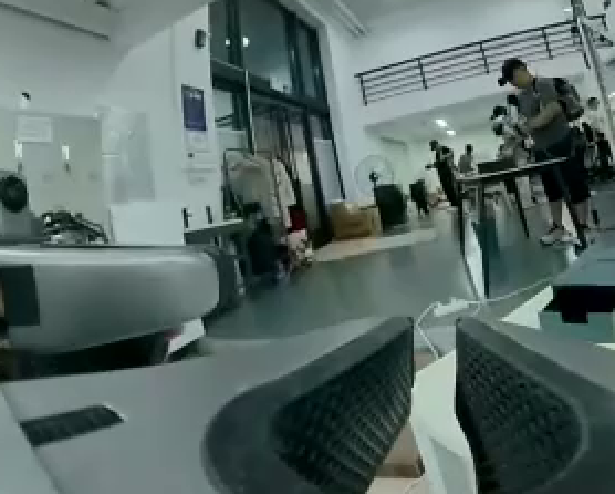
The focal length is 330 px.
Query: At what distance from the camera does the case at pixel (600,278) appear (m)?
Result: 0.460m from the camera.
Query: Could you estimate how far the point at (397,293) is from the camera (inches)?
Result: 100.9in, roughly.
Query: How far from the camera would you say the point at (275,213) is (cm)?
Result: The point at (275,213) sits about 401.4cm away.
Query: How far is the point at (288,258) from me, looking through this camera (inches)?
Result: I'd estimate 159.6in.
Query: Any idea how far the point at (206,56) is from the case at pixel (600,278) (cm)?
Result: The distance is about 413.1cm.
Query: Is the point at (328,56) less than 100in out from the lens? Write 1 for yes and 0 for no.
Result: 0
